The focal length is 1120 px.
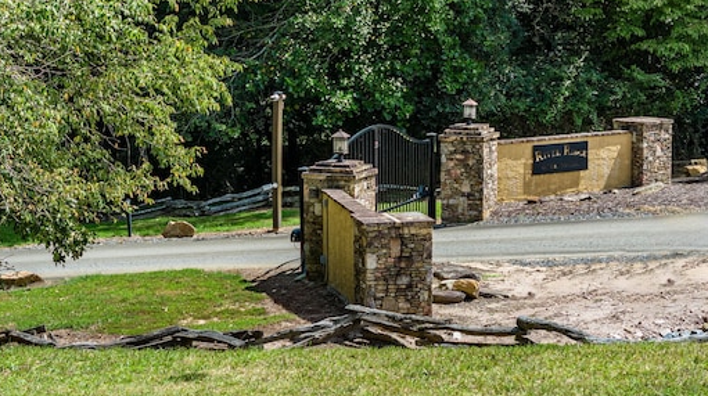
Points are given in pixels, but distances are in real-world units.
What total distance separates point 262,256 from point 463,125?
17.6ft

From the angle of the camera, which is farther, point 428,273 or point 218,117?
point 218,117

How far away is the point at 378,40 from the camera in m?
28.3

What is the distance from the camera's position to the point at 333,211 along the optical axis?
54.0ft

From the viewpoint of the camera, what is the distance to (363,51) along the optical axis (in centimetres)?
2837

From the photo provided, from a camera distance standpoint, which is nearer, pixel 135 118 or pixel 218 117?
pixel 135 118

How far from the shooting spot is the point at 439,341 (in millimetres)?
11892

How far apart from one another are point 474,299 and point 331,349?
14.0 feet

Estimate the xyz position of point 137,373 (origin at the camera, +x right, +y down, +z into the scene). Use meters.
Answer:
(-2.06, 1.67, 10.69)

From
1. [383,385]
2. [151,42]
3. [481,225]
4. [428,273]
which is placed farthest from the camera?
[481,225]

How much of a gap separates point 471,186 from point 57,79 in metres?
10.4

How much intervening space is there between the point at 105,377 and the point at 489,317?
5.48m

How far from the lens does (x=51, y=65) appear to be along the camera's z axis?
14.8m

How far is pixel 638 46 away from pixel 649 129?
5156 millimetres

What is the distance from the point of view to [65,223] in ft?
42.2

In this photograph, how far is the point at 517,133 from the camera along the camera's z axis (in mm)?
31030

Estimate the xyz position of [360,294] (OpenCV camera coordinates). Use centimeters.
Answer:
(9, 121, 1408)

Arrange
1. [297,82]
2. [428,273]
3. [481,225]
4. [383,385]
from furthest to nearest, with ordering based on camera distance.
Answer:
[297,82] → [481,225] → [428,273] → [383,385]

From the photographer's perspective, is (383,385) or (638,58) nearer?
(383,385)

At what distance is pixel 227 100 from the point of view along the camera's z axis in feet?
65.6

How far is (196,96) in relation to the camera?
17.2m

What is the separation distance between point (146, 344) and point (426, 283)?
3.58m

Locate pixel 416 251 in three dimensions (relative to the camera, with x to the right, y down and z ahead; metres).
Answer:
(0.78, 0.66, 13.86)
